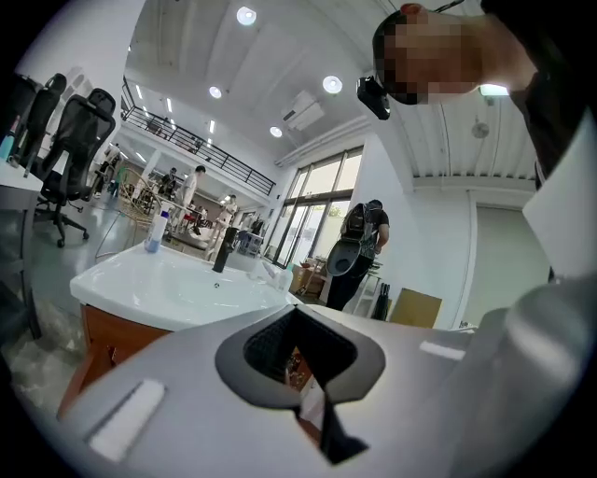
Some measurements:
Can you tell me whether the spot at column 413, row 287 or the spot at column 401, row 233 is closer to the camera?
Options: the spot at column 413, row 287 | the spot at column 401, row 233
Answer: the spot at column 413, row 287
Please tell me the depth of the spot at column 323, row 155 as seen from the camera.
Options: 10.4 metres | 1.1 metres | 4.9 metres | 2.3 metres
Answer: 4.9 metres
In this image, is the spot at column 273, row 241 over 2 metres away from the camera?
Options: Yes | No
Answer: Yes
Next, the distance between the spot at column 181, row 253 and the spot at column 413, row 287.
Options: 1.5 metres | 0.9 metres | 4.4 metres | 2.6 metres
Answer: 2.6 metres
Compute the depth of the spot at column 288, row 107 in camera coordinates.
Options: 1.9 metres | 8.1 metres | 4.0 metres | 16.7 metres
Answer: 4.0 metres
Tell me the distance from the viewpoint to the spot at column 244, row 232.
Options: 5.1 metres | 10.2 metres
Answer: 5.1 metres
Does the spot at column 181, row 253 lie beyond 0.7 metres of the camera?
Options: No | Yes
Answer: No
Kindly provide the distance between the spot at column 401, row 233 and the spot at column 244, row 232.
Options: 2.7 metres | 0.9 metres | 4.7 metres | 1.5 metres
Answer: 4.7 metres
